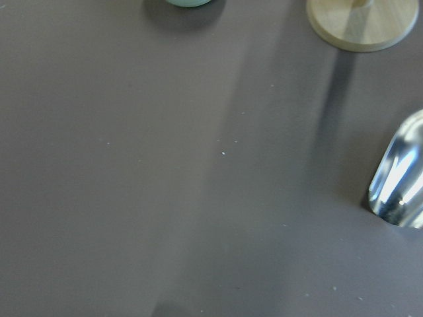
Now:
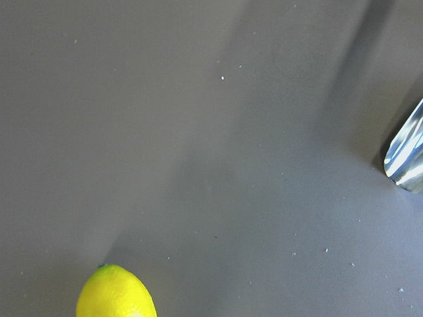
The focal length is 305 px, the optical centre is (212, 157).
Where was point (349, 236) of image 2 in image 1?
[352, 273]
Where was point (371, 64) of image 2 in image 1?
[344, 121]
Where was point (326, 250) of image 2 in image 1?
[334, 288]
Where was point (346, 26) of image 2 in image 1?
[317, 94]
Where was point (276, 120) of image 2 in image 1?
[272, 181]
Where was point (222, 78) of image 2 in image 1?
[223, 153]
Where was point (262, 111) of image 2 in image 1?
[259, 175]
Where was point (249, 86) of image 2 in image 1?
[245, 156]
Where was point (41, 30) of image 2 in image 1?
[79, 139]
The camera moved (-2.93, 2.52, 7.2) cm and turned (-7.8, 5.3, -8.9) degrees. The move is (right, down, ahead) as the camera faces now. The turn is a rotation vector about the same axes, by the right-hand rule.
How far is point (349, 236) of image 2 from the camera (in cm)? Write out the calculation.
Same point in image 1: (352, 273)
Lens distortion: small
Corrected for the turn = (352, 273) rotated by (7.8, -5.3, 8.9) degrees = (299, 241)
Parallax in x = 299 − 349 = -50 px
Pixels from centre = 299 − 212 = 87 px
Depth = (focal length × move right − pixels from centre × move ahead) ÷ parallax = (305 × (-2.93) − 87 × 7.2) ÷ (-50) = (-893.65 − 626.4) ÷ (-50) = -1520.05 ÷ (-50) = 30.4 cm
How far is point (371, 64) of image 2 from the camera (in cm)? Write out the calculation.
Same point in image 1: (344, 121)
Lens distortion: small
Corrected for the turn = (344, 121) rotated by (7.8, -5.3, 8.9) degrees = (321, 99)
Parallax in x = 321 − 371 = -50 px
Pixels from centre = 321 − 212 = 109 px
Depth = (focal length × move right − pixels from centre × move ahead) ÷ parallax = (305 × (-2.93) − 109 × 7.2) ÷ (-50) = (-893.65 − 784.8) ÷ (-50) = -1678.45 ÷ (-50) = 33.6 cm
